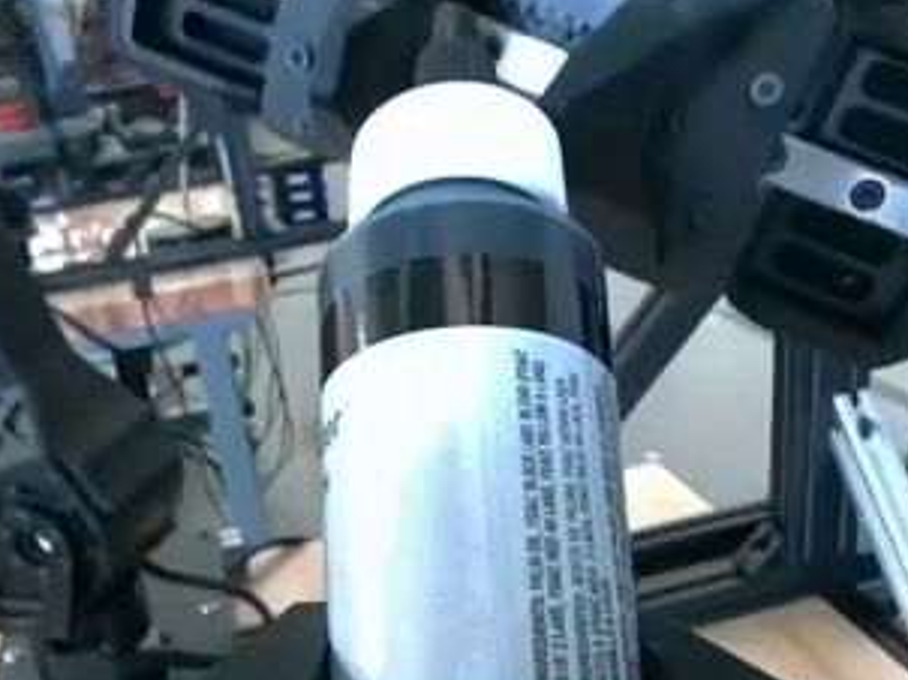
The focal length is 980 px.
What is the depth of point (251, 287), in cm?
141.3
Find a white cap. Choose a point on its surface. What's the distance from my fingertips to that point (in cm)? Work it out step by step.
Where the fingertips would meet: at (497, 659), depth ≈ 11.0 cm
White cap: at (455, 133), depth ≈ 11.1 cm
Forward = object depth − fingertip depth = 11.1 − 11.0 = 0.1 cm
Right of the fingertips ≈ -0.5 cm
Down from the fingertips ≈ -6.0 cm
Distance = √(forward² + right² + down²) = √(0.1² + (-0.5)² + (-6.0)²) = 6.0 cm
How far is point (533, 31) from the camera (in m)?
0.21
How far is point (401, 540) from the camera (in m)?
0.09
